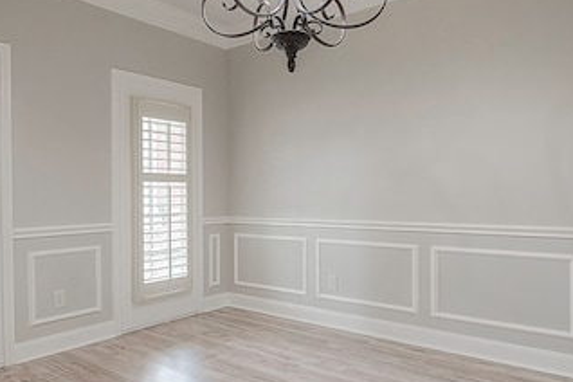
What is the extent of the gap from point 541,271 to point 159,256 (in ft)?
9.84

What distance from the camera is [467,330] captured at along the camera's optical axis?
3.56 m

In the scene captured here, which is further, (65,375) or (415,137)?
(415,137)

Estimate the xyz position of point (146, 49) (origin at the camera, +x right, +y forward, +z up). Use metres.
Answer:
(-1.24, 4.22, 1.24)

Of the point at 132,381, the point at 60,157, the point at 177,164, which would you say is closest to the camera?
the point at 132,381

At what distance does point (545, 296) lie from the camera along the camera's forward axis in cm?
327

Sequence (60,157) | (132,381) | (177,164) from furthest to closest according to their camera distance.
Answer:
1. (177,164)
2. (60,157)
3. (132,381)

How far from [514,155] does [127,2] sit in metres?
3.24

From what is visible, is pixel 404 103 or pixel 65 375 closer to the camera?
pixel 65 375

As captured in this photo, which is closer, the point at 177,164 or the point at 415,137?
the point at 415,137

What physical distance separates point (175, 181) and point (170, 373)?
1856 mm

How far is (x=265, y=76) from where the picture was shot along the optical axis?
473cm

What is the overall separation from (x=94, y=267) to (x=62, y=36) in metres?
1.80

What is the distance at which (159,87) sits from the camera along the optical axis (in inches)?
170

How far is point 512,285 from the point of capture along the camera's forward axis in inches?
133

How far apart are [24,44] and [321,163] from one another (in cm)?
251

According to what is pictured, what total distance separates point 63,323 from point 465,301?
118 inches

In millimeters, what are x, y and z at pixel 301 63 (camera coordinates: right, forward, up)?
(128, 4468, 1164)

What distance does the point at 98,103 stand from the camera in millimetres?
3808

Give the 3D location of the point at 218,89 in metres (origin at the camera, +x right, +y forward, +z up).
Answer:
(-0.71, 4.94, 1.04)

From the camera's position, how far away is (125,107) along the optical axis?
4.02 m

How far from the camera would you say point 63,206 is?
359 centimetres

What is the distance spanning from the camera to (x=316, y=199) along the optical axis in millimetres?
4370
